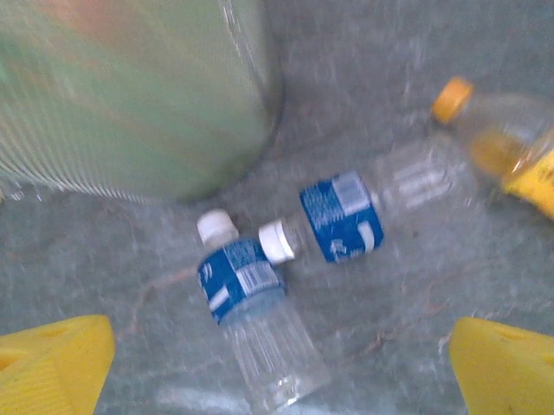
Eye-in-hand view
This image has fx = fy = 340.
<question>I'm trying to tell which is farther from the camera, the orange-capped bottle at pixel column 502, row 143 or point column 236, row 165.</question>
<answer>point column 236, row 165</answer>
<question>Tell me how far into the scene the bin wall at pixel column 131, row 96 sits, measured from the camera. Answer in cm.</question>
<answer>14.7 centimeters</answer>
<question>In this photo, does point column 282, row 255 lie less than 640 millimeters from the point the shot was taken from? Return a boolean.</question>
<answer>true</answer>
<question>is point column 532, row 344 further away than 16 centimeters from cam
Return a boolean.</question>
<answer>false</answer>
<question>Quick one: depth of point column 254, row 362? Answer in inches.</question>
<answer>9.1 inches</answer>
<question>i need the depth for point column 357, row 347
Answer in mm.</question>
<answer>279 millimeters</answer>
